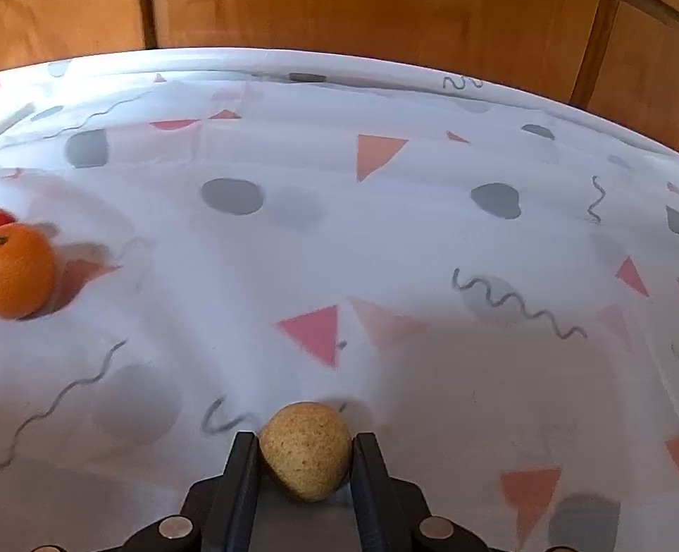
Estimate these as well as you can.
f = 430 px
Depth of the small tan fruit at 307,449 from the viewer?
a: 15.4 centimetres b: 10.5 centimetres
b
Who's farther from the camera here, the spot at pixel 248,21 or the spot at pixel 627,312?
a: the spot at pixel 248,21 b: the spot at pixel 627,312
a
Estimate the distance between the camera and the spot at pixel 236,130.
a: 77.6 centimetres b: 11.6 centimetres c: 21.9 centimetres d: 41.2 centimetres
c
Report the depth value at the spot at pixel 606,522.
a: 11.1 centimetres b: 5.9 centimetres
a
